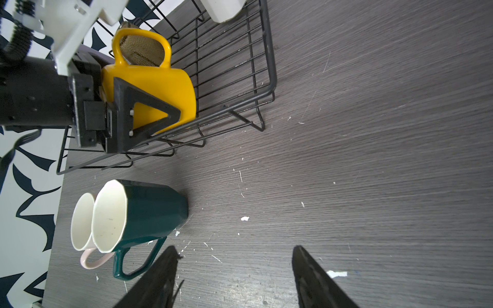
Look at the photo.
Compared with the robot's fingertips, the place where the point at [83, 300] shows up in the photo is lower.
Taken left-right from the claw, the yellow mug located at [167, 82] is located 8.2 cm to the left.
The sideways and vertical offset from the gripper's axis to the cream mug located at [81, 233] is 25.8 cm to the left and 15.5 cm down.
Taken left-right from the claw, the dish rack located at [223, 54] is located 1.8 cm to the left.
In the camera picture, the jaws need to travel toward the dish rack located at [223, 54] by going up.
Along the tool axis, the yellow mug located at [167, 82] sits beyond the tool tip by 16.9 cm.
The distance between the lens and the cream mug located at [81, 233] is 29.2 cm.
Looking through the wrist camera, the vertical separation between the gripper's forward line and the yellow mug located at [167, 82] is 6.7 cm up.
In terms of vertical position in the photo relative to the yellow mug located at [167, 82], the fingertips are further down.
